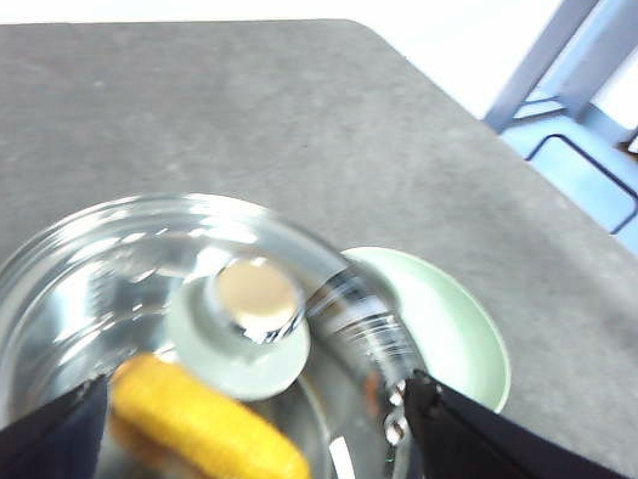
- lateral correction for the corn: 1.9 cm left
- the corn depth along approach from the gripper tips: 8.5 cm
- Up or down in image to aim the jaws at the corn: Down
